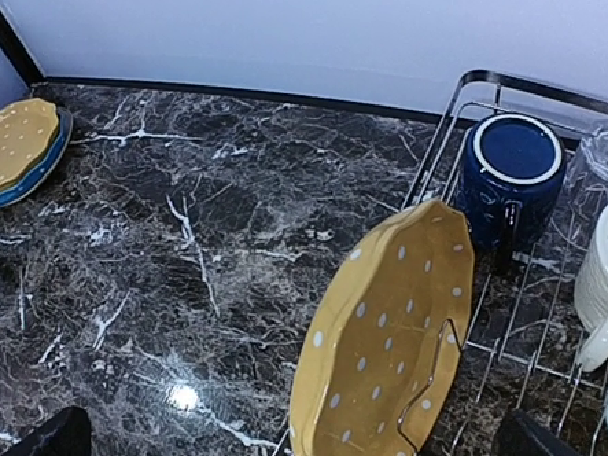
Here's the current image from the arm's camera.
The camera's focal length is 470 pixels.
**Question:** To put the yellow plate at x=404, y=282 dead centre, is aiming the camera a bit more to the right the correct fix? Format: JSON
**Answer:** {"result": "yes"}

**Question:** To approach the dark navy mug from its side facing toward the gripper, should you come in from the left or right, in the camera's view? Format: JSON
**Answer:** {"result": "left"}

